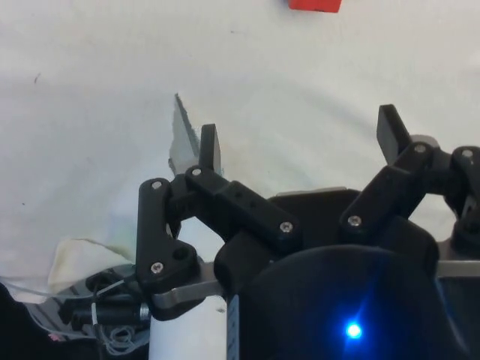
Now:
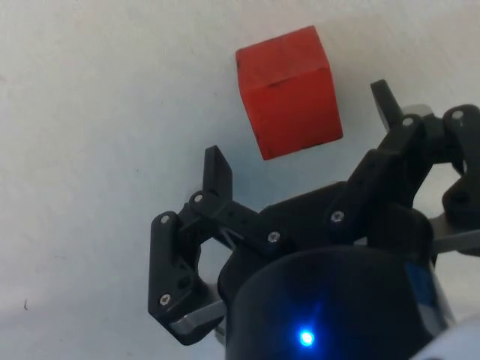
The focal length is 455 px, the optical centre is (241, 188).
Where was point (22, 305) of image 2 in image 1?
[33, 77]
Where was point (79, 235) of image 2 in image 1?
[118, 30]
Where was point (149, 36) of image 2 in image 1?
out of view
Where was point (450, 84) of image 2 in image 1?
[390, 18]
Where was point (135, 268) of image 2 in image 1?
[140, 78]
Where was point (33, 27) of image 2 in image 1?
out of view
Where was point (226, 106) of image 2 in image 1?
out of view
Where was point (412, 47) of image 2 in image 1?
out of view
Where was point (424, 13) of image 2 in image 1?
out of view
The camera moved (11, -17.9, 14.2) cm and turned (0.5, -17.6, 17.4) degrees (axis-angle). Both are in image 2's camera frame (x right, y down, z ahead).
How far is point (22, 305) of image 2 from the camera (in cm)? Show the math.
Same point in image 1: (33, 77)
Lens distortion: small
With the camera's turn undone = (33, 77) rotated by (-0.5, 17.6, -17.4) degrees = (164, 132)
Shift in y = 132 - 305 = -173 px
Pixels from centre = 132 - 188 = -56 px
Depth = (focal length × move down - pixels from centre × move ahead) / shift = (455 × (-17.9) - (-56) × 14.2) / (-173) = (-8144.5 - (-795.2)) / (-173) = -7349.3 / (-173) = 42.5 cm
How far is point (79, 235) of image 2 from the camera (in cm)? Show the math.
Same point in image 1: (118, 30)
Lens distortion: small
With the camera's turn undone = (118, 30) rotated by (-0.5, 17.6, -17.4) degrees = (220, 63)
Shift in y = 63 - 235 = -172 px
Pixels from centre = 63 - 188 = -125 px
Depth = (focal length × move down - pixels from centre × move ahead) / shift = (455 × (-17.9) - (-125) × 14.2) / (-172) = (-8144.5 - (-1775)) / (-172) = -6369.5 / (-172) = 37.0 cm
